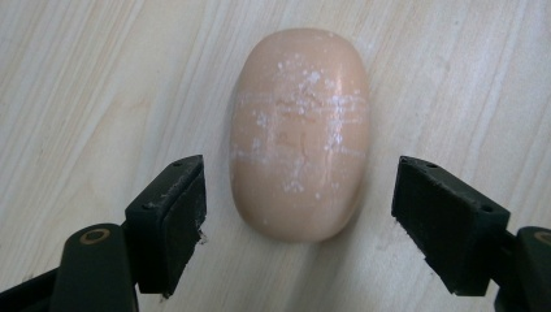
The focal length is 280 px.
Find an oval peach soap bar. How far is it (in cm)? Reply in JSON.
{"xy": [300, 126], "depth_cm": 11.1}
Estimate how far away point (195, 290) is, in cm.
13.9
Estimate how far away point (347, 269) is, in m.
0.132
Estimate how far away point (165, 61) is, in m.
0.148
